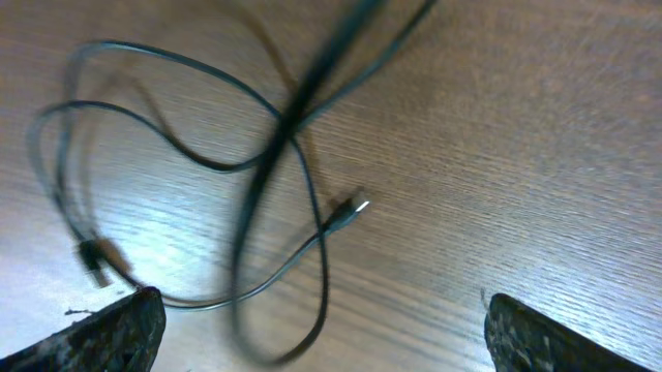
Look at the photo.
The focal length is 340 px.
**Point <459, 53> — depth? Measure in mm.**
Estimated at 139 mm.

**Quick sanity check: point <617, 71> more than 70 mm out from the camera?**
Yes.

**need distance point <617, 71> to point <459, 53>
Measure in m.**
Roughly 0.057 m in a straight line.

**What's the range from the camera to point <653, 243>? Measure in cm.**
Approximately 13.5 cm.

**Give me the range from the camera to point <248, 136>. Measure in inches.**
It's roughly 7.0 in from the lens.

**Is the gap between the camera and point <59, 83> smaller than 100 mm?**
No.

